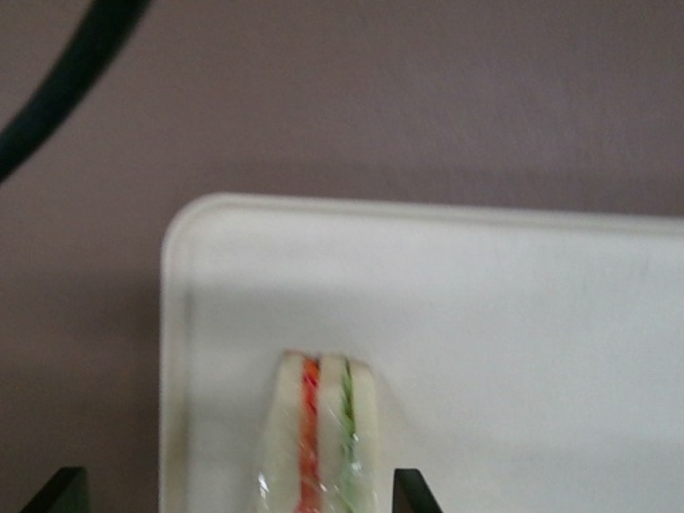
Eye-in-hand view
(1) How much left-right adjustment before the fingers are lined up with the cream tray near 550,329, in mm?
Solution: Roughly 143 millimetres right for the cream tray near 550,329.
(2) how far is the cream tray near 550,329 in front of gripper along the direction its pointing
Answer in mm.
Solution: 96 millimetres forward.
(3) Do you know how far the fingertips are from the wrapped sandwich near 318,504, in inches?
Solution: My estimate: 4 inches.
